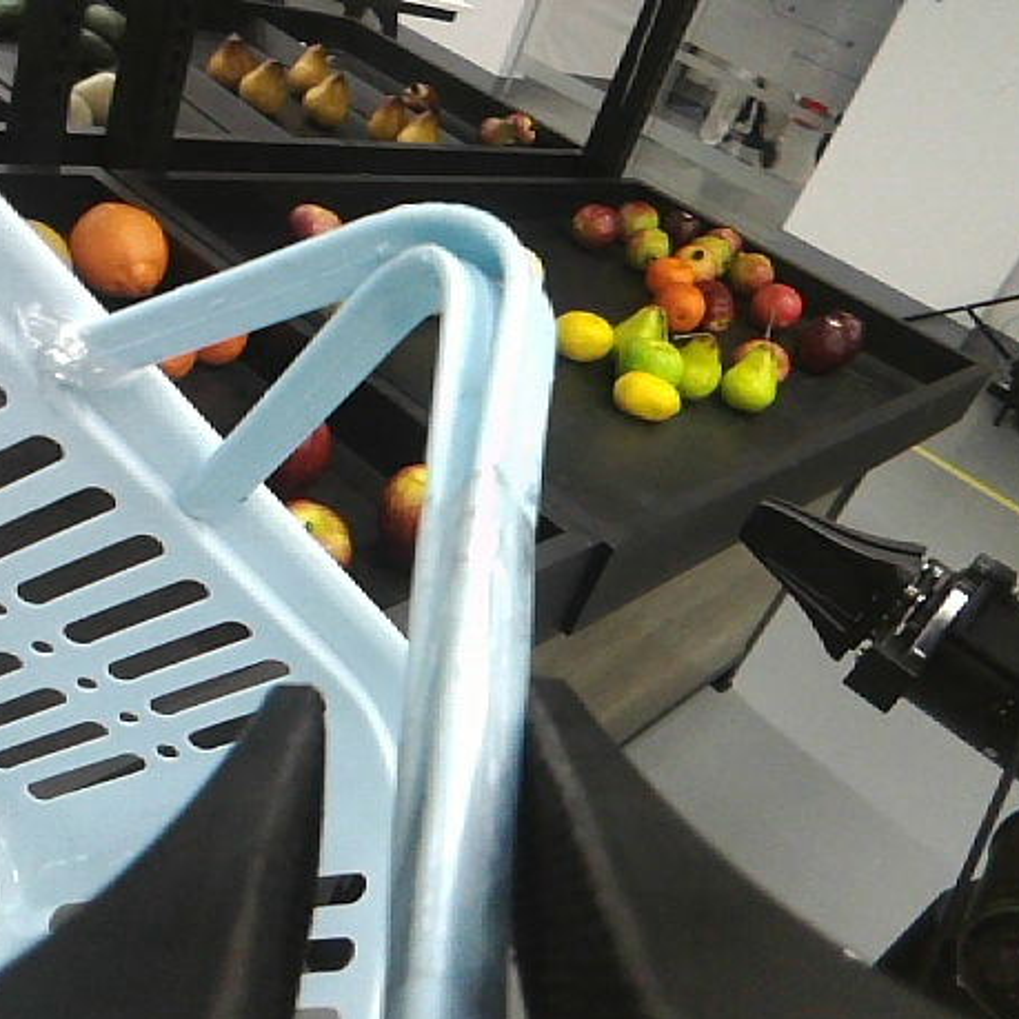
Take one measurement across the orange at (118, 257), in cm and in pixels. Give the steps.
Physical size ~ 9.3 cm
Endpoints: (118, 203), (118, 296)
Size in pixels = 296 - 203 = 93 px
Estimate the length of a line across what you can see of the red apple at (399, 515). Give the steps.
Physical size ~ 7.5 cm
Endpoints: (391, 557), (409, 466)
Size in pixels = sqrt((409 - 391)**2 + (557 - 466)**2) = 93 px
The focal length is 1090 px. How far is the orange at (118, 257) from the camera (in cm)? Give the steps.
Depth = focal length * physical size / size in pixels = 1090 * 9.3 / 93 = 109.0 cm
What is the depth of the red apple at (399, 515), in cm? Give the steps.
Depth = focal length * physical size / size in pixels = 1090 * 7.5 / 93 = 87.9 cm
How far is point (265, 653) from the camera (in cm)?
27.9
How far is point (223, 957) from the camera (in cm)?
6.9
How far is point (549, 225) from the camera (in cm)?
183.6
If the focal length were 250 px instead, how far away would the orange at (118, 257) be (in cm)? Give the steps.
Depth = focal length * physical size / size in pixels = 250 * 9.3 / 93 = 25.0 cm
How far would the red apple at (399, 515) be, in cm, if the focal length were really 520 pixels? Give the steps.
Depth = focal length * physical size / size in pixels = 520 * 7.5 / 93 = 41.9 cm
